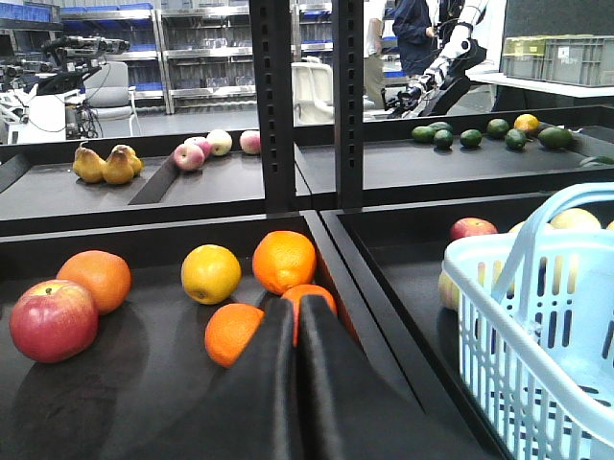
Please say if the basket @ column 559, row 395 is on the left or right of the tool.
Right.
How far forward along the gripper's pointing direction does the basket @ column 559, row 395 sit relative to the gripper's fingertips? (in m)
About 0.125 m.
